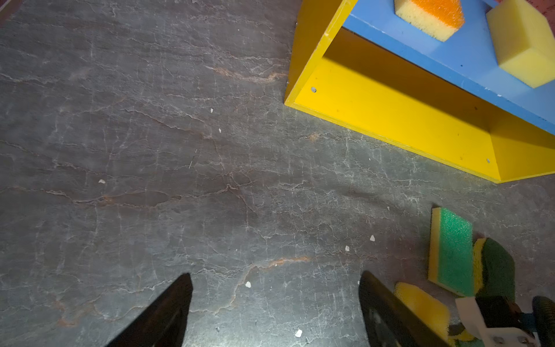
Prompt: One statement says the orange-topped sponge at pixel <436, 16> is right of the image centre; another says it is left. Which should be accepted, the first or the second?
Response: the first

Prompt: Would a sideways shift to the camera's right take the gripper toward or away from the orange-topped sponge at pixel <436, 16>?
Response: toward

